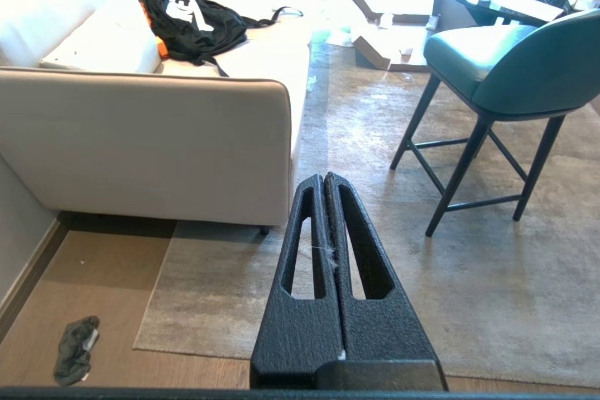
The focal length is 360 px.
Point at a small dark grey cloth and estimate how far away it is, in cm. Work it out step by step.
Location: (76, 349)
Edge pixels: (58, 346), (90, 354)
Apparent size = sqrt((90 - 58)^2 + (354 - 346)^2) = 33 px
Physical size: about 9.8 cm
Distance = focal length * physical size / apparent size = 360 * 9.8 / 33 = 106.9 cm
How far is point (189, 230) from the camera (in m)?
1.35
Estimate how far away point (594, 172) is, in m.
1.61
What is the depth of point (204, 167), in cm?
101.1
